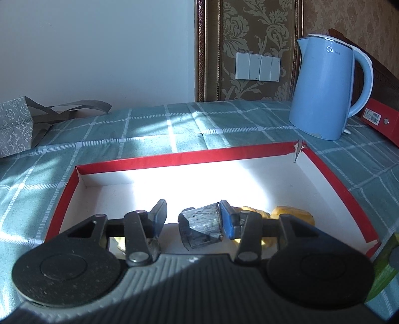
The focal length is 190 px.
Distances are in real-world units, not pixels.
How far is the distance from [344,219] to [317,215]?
1.43 inches

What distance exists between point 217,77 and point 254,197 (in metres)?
0.434

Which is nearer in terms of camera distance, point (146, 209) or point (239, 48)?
point (146, 209)

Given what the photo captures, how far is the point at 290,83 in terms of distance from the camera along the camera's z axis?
1.939 ft

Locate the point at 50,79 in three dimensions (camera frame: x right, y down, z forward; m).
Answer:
(-0.484, -0.265, 0.442)

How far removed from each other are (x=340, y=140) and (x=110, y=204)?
18.84 inches

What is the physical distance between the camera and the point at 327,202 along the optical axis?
0.187 m

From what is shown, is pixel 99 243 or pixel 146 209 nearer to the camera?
pixel 99 243

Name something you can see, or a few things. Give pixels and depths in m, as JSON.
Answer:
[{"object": "checked table", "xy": [149, 127], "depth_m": 0.362}, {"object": "blue kettle", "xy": [324, 84], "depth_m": 0.299}, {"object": "red-rimmed white tray", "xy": [174, 158], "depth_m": 0.222}]

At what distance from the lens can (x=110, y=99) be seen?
531 millimetres

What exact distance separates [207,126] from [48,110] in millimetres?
401

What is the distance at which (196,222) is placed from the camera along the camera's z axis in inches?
5.22

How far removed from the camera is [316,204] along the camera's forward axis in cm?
18.7

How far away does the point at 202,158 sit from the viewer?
0.229 meters

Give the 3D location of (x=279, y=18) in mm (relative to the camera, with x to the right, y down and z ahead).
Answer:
(292, -477, 448)

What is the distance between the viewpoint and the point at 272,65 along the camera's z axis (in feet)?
1.758

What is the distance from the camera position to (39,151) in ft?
0.927

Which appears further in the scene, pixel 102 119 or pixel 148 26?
pixel 148 26
